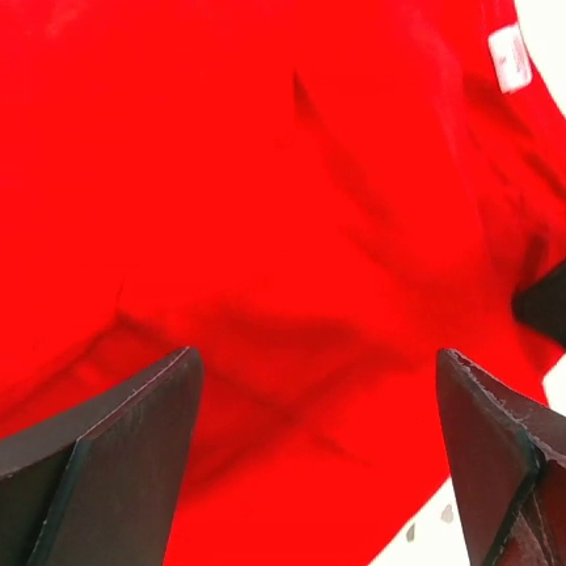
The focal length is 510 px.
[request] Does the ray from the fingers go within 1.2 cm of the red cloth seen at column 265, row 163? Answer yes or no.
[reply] no
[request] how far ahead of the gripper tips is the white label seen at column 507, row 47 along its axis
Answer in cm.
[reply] 15.1 cm
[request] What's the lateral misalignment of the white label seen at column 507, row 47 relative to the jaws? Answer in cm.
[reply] 8.3 cm right
